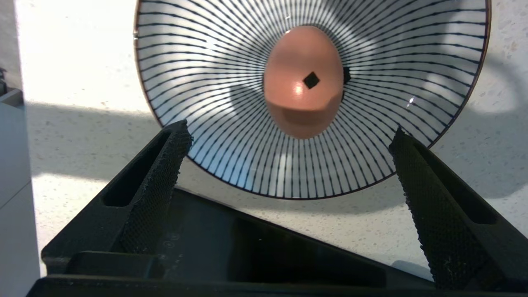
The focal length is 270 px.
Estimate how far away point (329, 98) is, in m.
0.13
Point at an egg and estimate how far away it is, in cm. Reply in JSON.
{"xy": [303, 73], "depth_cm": 12.5}
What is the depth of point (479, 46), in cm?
12.6
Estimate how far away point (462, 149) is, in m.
0.20
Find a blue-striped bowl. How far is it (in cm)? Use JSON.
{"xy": [411, 42], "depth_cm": 14.4}
